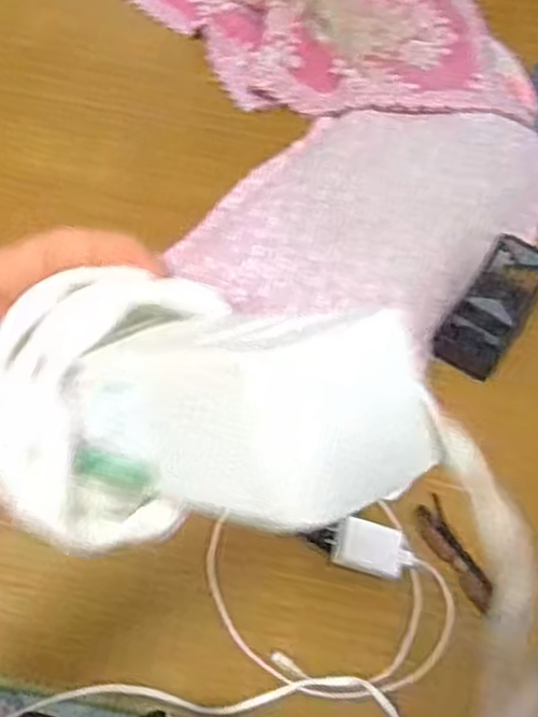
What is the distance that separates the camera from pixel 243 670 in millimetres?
749

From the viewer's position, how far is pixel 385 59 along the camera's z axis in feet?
3.855

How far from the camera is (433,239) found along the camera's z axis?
0.900 m

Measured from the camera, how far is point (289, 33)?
1093 millimetres

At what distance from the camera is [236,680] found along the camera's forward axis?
74.6 cm

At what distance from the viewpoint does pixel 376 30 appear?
3.950 feet

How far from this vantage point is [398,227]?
36.04 inches

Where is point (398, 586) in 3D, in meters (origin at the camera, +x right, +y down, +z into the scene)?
(0.120, 0.217, 0.796)

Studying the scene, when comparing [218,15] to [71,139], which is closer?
[71,139]

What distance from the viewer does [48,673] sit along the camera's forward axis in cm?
70.9

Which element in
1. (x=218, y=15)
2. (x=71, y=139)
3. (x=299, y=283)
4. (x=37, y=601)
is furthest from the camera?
(x=218, y=15)

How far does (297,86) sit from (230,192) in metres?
0.205

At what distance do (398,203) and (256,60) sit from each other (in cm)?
31.8

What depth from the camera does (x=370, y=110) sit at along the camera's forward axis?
1.047 m

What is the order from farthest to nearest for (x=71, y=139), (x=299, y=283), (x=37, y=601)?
(x=71, y=139) → (x=299, y=283) → (x=37, y=601)

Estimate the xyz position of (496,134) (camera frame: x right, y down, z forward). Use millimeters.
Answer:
(290, -291, 1049)

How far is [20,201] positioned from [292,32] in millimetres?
464

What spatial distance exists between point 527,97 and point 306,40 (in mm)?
320

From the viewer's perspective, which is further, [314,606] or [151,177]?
[151,177]

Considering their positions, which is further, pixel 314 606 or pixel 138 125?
pixel 138 125

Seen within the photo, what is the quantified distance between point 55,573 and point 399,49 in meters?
0.905

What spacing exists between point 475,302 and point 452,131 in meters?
0.265

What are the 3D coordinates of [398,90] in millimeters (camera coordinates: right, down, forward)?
(170, -359, 1061)
